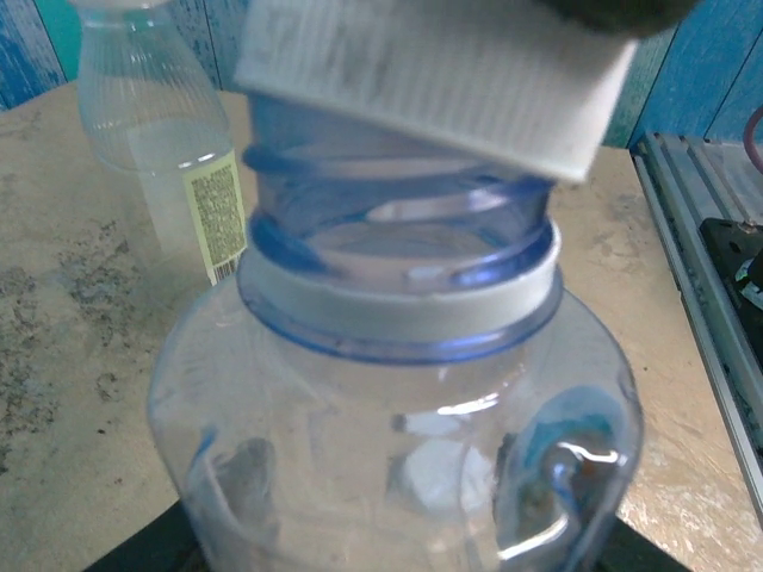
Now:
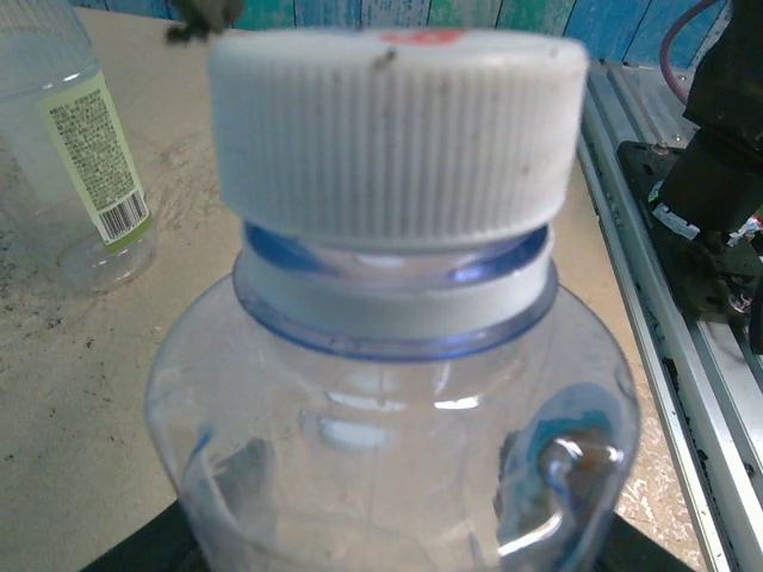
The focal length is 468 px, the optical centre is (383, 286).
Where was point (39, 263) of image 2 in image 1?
[154, 307]
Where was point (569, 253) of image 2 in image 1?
[648, 328]
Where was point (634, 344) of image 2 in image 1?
[724, 429]
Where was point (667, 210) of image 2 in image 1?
[757, 290]
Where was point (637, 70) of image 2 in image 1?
[720, 147]
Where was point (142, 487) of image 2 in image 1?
hidden
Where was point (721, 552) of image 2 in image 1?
out of view
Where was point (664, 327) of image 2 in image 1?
[757, 412]
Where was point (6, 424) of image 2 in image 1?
[118, 449]
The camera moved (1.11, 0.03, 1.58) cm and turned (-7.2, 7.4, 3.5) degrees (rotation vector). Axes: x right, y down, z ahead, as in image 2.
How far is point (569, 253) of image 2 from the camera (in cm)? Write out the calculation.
Same point in image 1: (648, 328)
Lens distortion: small
With the camera's turn undone = (648, 328) rotated by (7.2, -7.4, -3.5) degrees = (573, 255)
Parallax in x = 573 - 569 = 4 px, too small to triangulate
Depth ≈ 32.8 cm
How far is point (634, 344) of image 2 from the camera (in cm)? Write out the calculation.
Same point in image 1: (724, 429)
Lens distortion: small
With the camera's turn undone = (724, 429) rotated by (7.2, -7.4, -3.5) degrees = (637, 341)
Parallax in x = 637 - 634 = 3 px, too small to triangulate
Depth ≈ 28.1 cm
